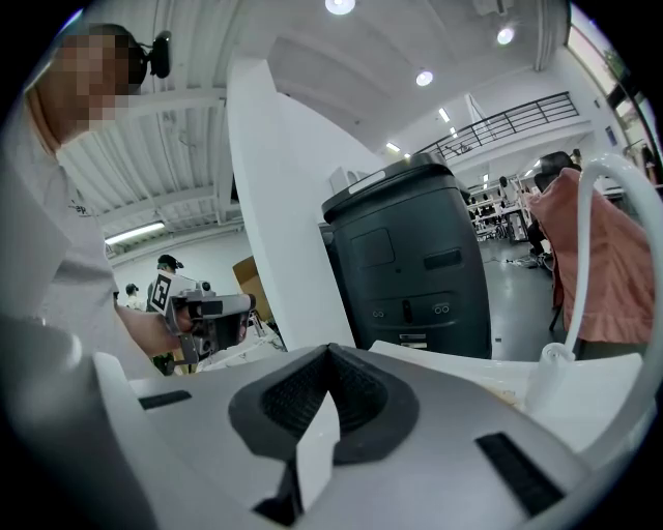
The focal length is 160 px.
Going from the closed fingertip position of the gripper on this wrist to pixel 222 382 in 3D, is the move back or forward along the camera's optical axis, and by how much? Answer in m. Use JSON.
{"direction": "back", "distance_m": 0.059}

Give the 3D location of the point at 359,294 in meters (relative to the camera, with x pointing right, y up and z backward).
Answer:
(0.119, -0.118, -0.634)

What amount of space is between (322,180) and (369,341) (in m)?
1.66

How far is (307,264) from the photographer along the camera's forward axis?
1.873ft

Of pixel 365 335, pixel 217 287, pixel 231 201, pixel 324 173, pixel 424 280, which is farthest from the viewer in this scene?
pixel 217 287

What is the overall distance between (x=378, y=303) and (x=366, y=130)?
17.475ft

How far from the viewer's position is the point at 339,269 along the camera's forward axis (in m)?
0.69

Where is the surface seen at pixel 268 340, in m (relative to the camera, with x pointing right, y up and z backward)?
(-0.332, -0.395, -0.757)

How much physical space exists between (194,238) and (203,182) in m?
1.66

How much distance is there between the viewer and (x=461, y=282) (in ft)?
1.32

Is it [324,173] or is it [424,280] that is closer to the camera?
[424,280]

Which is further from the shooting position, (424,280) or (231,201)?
(231,201)

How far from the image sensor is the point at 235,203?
2.53 meters

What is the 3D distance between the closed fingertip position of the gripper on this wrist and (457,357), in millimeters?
398

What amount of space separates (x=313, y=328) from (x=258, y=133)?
82.6 cm

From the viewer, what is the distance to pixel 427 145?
4.14 meters

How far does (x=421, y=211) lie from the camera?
433 mm

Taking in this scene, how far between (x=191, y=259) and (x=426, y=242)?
4.34m

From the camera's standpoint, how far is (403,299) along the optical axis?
1.697ft

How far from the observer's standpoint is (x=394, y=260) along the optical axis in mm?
509

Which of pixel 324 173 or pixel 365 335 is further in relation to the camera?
pixel 324 173

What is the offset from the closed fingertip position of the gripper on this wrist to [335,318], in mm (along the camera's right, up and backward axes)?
(23, -159, -508)

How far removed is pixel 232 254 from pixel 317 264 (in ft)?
12.46

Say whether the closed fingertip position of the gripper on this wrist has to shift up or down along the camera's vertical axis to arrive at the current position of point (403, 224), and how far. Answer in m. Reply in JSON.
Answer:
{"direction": "up", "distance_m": 0.188}

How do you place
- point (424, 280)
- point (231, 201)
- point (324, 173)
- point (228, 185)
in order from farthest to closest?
point (231, 201) → point (228, 185) → point (324, 173) → point (424, 280)

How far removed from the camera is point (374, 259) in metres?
0.55

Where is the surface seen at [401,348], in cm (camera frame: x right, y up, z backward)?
(20.5, -24.1, -40.4)
